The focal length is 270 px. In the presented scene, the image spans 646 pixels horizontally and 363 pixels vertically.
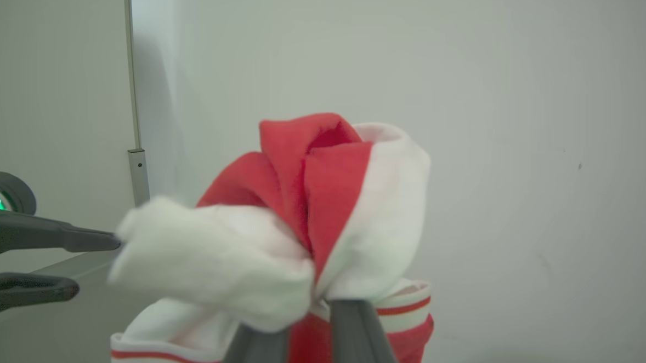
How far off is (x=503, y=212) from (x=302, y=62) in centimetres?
51.3

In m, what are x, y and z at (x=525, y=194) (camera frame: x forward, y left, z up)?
(0.425, -0.322, -0.020)

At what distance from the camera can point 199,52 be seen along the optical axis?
2.391 feet

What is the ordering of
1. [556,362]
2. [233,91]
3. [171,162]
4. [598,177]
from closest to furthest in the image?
[598,177] < [556,362] < [233,91] < [171,162]

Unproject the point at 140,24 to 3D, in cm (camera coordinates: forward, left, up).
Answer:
(76.9, 52.0, 44.7)

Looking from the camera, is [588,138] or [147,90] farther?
[147,90]

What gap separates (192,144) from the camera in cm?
78.8

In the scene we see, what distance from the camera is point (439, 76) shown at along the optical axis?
0.476 meters

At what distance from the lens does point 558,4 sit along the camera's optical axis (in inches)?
14.64

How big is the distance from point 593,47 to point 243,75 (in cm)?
70.7

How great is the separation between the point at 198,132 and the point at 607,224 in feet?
2.941

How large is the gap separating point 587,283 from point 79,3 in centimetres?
104.6

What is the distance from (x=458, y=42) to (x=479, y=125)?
0.453 feet

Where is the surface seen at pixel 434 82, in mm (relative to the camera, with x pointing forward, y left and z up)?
(483, -193, 172)

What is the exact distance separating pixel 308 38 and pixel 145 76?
1.567ft

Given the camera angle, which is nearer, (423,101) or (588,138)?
(588,138)

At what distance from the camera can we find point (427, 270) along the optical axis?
0.537 meters

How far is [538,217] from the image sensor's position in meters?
0.418

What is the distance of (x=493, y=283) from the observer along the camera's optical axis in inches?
18.46

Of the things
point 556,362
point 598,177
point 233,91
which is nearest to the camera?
point 598,177

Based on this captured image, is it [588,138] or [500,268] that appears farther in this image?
[500,268]

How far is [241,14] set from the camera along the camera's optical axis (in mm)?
721

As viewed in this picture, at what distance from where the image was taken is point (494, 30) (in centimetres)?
42.1
